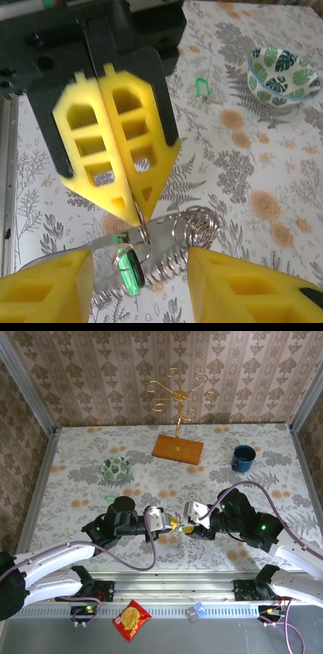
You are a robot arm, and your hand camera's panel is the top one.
From the fingertips, the distance to the loose green key at pixel x=201, y=85 comes to 0.407 m.
